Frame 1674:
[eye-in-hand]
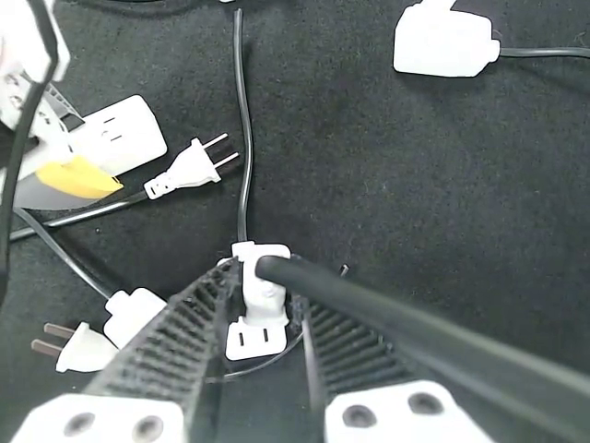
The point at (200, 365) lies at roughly 9.1 cm from the camera.
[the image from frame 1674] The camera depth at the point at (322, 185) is 23.1 cm.
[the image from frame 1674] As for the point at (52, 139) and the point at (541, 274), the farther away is the point at (541, 274).
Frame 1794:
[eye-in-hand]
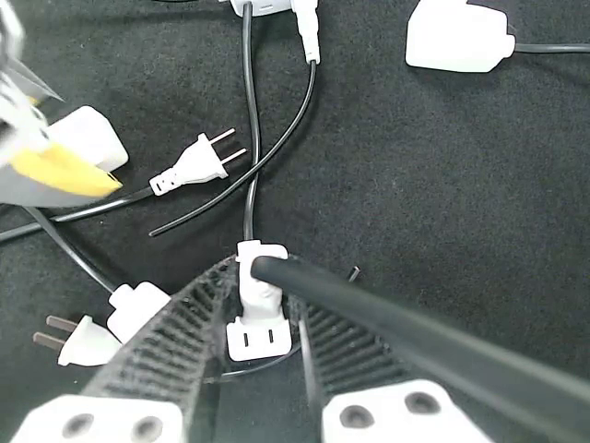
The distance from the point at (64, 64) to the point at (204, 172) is 10.4 cm.
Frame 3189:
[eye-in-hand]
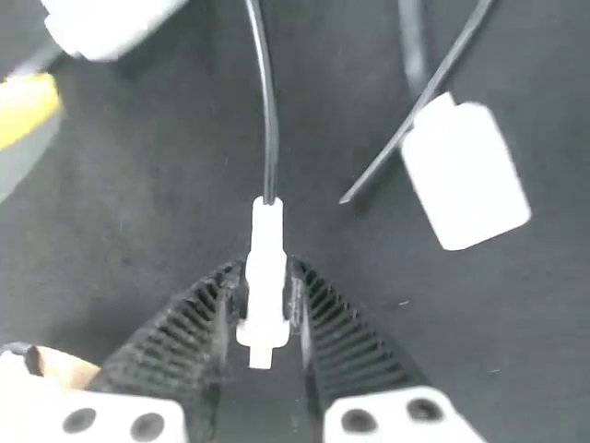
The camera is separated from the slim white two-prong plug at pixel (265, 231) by 12.5 cm.
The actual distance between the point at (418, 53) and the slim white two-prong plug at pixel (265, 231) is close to 9.3 cm.
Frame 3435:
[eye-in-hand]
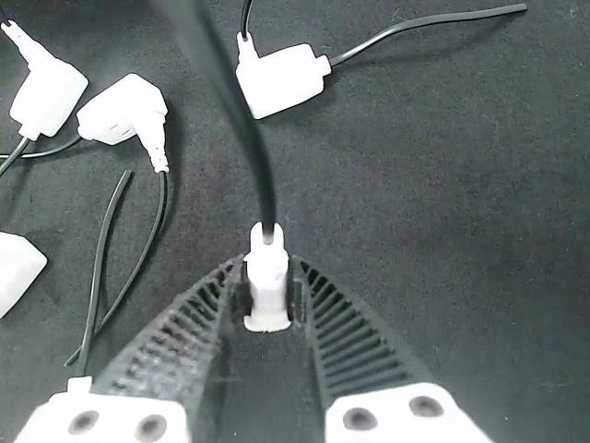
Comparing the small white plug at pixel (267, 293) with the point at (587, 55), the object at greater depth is the point at (587, 55).
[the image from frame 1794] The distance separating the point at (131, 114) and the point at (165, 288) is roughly 9.7 cm.
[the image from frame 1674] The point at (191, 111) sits 23.7 cm from the camera.
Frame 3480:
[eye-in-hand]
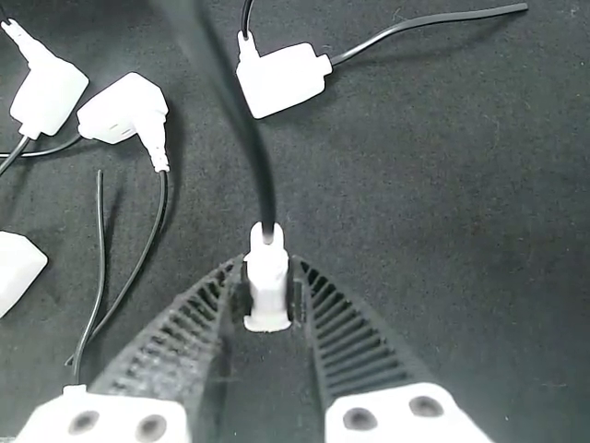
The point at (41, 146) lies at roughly 29.0 cm from the camera.
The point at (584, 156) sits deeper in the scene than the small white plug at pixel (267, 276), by 10.4 cm.
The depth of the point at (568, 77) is 24.3 cm.
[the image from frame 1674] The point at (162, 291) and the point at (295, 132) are 11.2 cm apart.
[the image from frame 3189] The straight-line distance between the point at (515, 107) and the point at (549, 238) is 6.1 cm.
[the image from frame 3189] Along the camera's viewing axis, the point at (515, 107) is 16.5 cm out.
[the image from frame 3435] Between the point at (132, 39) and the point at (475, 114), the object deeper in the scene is the point at (132, 39).
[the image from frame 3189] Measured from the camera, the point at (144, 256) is 20.3 cm away.
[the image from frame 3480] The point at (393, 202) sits 24.1 cm from the camera.
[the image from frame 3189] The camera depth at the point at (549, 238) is 18.3 cm.
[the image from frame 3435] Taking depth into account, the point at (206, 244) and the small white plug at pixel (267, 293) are 13.2 cm apart.
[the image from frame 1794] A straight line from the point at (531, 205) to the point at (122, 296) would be 21.6 cm long.
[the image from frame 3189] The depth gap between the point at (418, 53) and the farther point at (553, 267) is 2.8 cm.
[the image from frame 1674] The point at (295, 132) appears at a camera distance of 23.6 cm.
